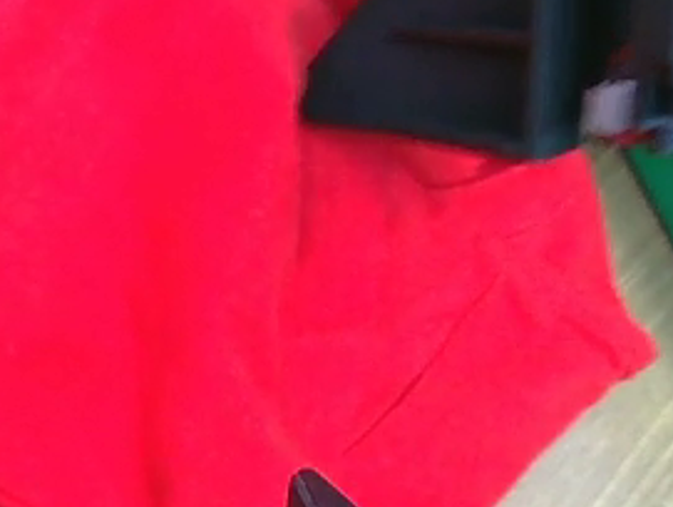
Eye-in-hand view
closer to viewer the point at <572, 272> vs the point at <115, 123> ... the point at <115, 123>
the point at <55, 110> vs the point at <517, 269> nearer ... the point at <55, 110>
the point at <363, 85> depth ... 10 inches
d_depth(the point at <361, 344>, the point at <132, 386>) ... 2 inches
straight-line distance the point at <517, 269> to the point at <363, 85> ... 4 inches
